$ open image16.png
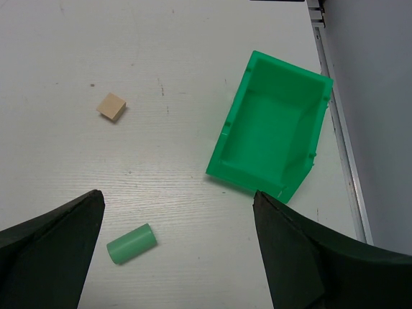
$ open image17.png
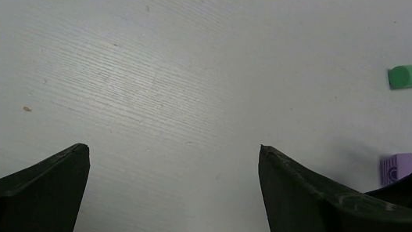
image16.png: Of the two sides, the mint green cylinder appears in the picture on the left.
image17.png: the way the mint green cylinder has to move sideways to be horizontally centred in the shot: left.
